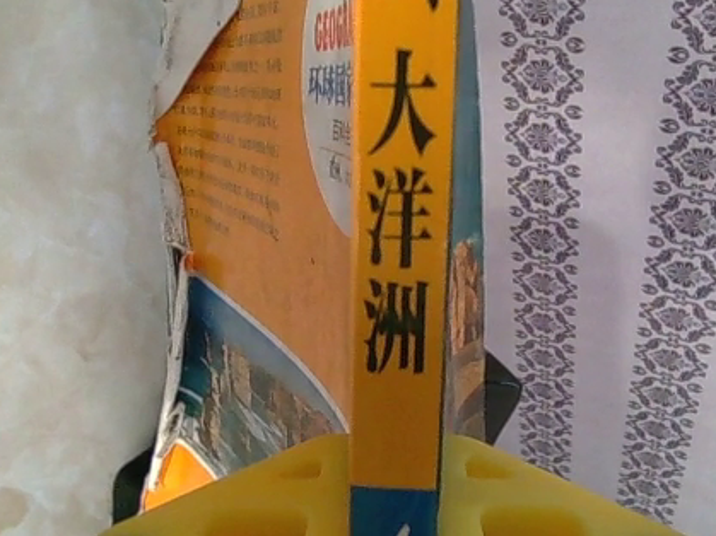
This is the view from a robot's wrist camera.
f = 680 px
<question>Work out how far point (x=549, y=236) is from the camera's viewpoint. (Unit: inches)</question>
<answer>25.7</answer>
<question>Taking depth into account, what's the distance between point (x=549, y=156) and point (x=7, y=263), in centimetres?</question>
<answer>45.1</answer>
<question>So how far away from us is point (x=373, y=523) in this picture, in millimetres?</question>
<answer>63</answer>
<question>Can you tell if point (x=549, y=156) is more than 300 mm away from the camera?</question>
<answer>yes</answer>
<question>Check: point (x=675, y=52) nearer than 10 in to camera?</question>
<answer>no</answer>
